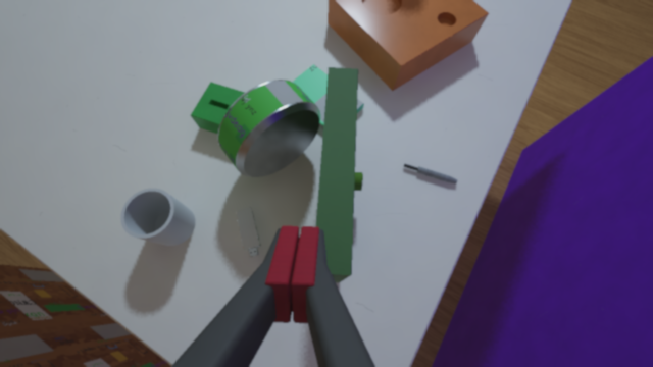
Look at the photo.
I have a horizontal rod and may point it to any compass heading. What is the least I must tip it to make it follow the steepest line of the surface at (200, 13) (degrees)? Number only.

0

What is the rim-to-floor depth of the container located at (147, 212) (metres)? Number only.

0.04

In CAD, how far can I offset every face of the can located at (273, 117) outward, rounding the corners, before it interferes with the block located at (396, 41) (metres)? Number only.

0.10

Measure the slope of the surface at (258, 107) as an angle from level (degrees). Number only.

7

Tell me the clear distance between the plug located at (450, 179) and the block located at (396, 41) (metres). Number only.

0.09

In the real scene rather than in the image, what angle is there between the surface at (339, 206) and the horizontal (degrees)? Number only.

0

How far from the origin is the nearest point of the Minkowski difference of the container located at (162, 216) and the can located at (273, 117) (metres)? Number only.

0.05

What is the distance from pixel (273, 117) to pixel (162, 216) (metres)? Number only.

0.15

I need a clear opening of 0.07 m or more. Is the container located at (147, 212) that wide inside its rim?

No.

